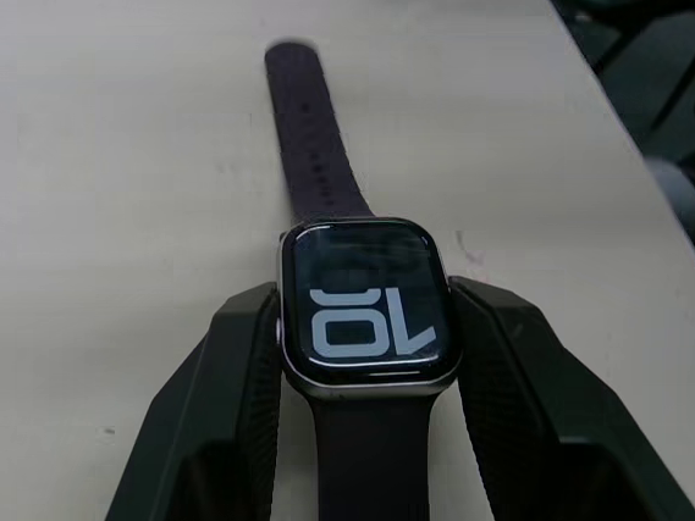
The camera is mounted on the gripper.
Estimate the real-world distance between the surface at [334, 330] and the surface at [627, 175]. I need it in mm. That's roughly 138 mm.
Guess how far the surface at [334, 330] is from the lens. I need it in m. 0.087 m, roughly.
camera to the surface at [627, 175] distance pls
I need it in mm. About 171 mm from the camera.
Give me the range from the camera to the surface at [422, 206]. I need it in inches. 5.8 in from the camera.
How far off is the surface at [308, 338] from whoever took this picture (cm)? Looks like 8.6 cm.
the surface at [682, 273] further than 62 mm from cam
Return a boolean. true
